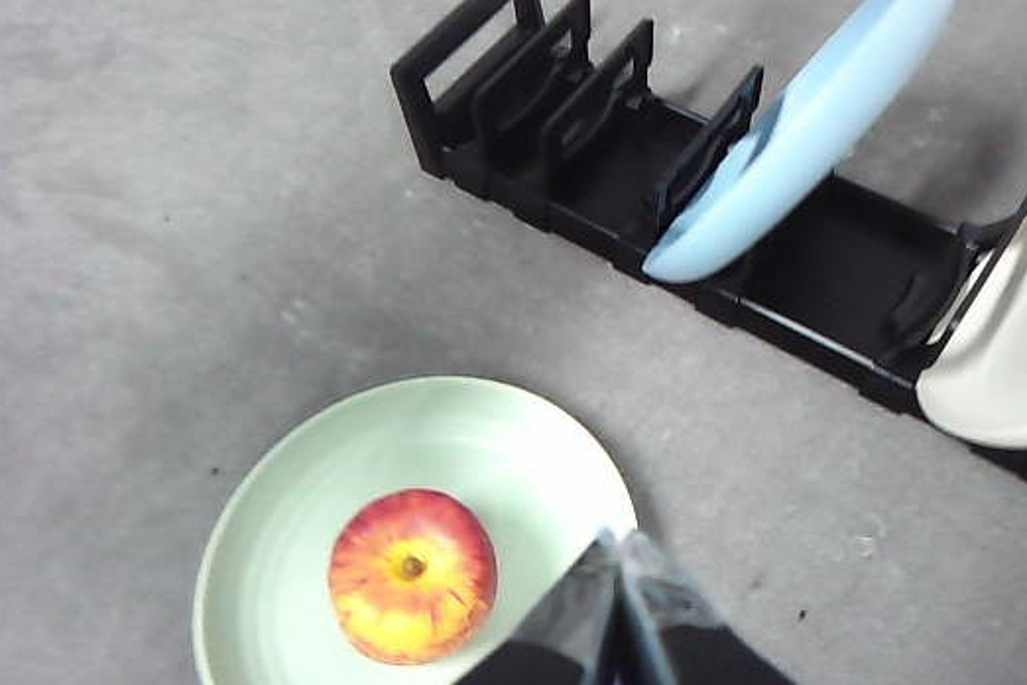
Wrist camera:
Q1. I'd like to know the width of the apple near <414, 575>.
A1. 6.5cm

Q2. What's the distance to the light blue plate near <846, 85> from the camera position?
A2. 33.0cm

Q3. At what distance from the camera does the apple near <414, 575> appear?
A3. 35.4cm

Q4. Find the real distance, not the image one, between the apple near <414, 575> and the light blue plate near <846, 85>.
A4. 25.2cm

